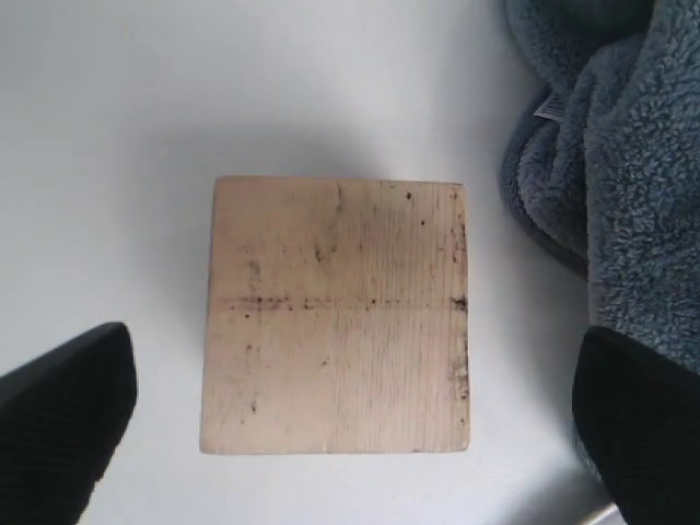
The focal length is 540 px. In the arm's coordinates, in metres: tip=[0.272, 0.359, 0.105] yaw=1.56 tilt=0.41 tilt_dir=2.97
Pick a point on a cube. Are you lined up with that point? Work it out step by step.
Cube: at (336, 315)
Where the gripper would land: (343, 363)
Gap right in the image ≈ -0.002 m
Gap up in the image ≈ 0.013 m
Image right, in the arm's axes = (cos(yaw), sin(yaw)) = (cos(1.56), sin(1.56)) = (0.011, 1.000)
Image up, in the arm's axes = (-sin(yaw), cos(yaw)) = (-1.000, 0.011)
Move = gap right × image right + gap up × image up = -0.002 × (0.011, 1.000) + 0.013 × (-1.000, 0.011) = (-0.013, -0.002) m
New position = tip + move = (0.272, 0.359) + (-0.013, -0.002) = (0.259, 0.357) m
Distance to move = √((-0.013)² + (-0.002)²) = 0.013 m
Lined up (within 0.02 m)? 0.013 < 0.02, so yes
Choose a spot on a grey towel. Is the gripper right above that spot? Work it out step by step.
Grey towel: at (626, 196)
Where the gripper would land: (343, 363)
Gap right in the image ≈ 0.089 m
Gap up in the image ≈ 0.051 m
Image right, in the arm's axes = (cos(yaw), sin(yaw)) = (cos(1.56), sin(1.56)) = (0.011, 1.000)
Image up, in the arm's axes = (-sin(yaw), cos(yaw)) = (-1.000, 0.011)
Move = gap right × image right + gap up × image up = 0.089 × (0.011, 1.000) + 0.051 × (-1.000, 0.011) = (-0.050, 0.090) m
New position = tip + move = (0.272, 0.359) + (-0.050, 0.090) = (0.222, 0.449) m
Distance to move = √((-0.050)² + 0.090²) = 0.103 m
Lined up (within 0.02 m)? 0.103 ≥ 0.02, so no
